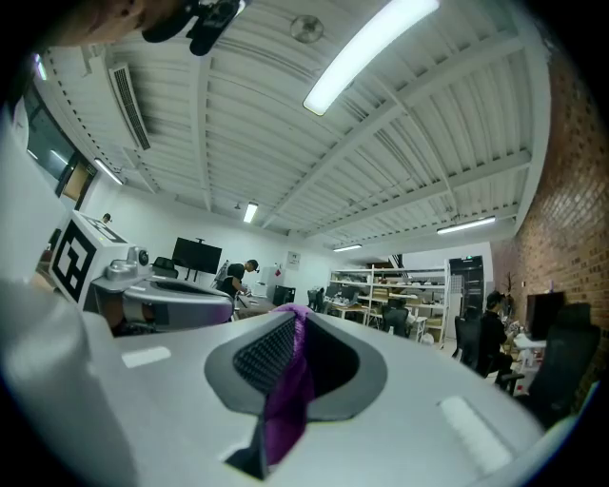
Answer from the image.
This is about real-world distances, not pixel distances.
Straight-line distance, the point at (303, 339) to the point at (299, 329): 0.8 centimetres.
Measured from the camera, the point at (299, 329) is 9.8 centimetres away.
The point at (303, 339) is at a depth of 9.7 centimetres.
